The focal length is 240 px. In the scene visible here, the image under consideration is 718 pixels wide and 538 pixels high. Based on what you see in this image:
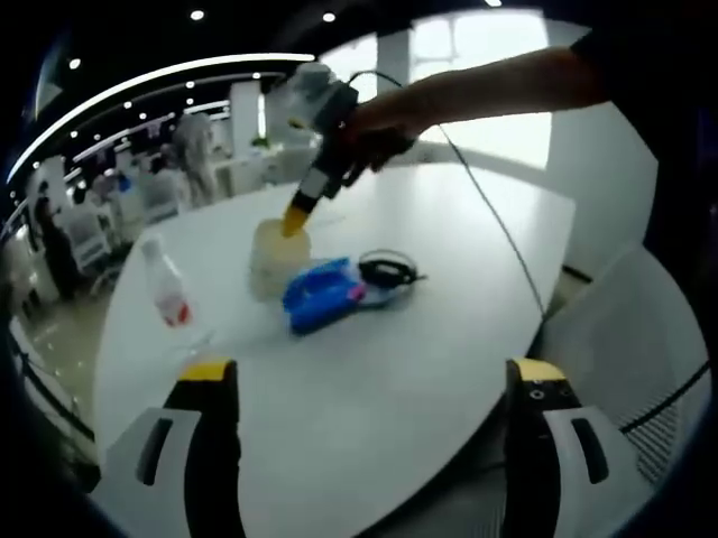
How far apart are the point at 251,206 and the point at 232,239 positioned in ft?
0.978

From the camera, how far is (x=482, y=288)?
0.400 meters

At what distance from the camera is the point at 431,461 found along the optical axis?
16.3 centimetres

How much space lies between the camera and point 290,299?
317 mm

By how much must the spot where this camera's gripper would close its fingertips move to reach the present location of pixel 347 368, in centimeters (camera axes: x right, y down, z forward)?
(-2.3, 7.5, 14.2)

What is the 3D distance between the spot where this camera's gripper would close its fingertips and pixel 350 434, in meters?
0.139

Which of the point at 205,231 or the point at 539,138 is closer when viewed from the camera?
the point at 205,231

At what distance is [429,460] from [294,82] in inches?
15.30

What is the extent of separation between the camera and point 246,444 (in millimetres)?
166

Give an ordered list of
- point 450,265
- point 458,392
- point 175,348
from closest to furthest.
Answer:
1. point 458,392
2. point 175,348
3. point 450,265

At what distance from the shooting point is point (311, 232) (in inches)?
23.63

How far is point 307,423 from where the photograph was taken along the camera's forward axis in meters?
0.200

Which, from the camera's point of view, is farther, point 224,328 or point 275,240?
point 224,328

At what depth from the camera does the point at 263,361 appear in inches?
10.45

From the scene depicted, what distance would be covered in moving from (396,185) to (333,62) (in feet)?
13.074

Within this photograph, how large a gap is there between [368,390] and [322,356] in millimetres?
74

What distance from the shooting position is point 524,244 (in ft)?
1.843

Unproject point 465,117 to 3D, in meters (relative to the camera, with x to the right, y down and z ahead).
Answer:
(0.100, -0.152, 0.198)

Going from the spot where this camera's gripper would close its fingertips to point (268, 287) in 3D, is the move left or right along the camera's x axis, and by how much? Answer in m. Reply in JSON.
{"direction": "left", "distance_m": 0.109}

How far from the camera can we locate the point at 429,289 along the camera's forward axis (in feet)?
1.310

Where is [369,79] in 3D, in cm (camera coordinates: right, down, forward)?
(1.3, -280.0, 281.7)

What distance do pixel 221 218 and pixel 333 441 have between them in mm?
818

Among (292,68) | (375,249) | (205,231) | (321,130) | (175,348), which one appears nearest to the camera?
(321,130)

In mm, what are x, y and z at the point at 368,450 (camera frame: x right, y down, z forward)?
(0, 179, 178)

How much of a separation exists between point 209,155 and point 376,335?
105.89 inches

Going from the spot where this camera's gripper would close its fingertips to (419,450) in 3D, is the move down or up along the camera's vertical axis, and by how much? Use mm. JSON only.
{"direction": "down", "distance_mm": 130}

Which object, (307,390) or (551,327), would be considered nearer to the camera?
(307,390)
